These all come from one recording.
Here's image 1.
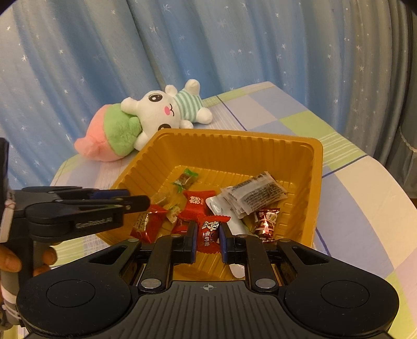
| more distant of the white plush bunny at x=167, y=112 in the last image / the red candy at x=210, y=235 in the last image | white plush bunny |
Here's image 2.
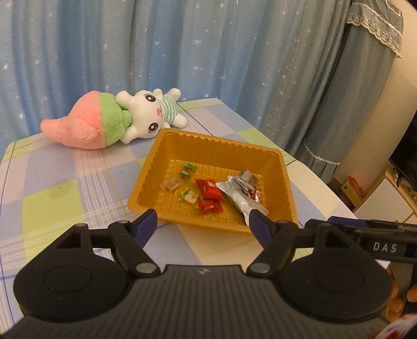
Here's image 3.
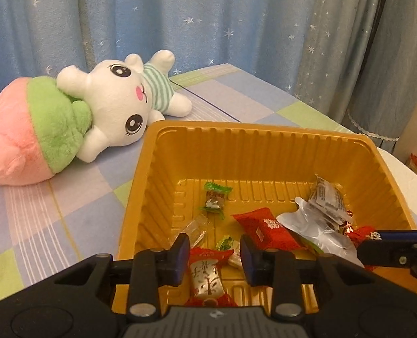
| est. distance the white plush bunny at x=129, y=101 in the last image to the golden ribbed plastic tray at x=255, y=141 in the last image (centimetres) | 16.6 |
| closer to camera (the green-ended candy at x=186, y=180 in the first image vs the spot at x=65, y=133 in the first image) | green-ended candy at x=186, y=180 in the first image |
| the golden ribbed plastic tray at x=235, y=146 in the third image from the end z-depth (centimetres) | 28.1 |
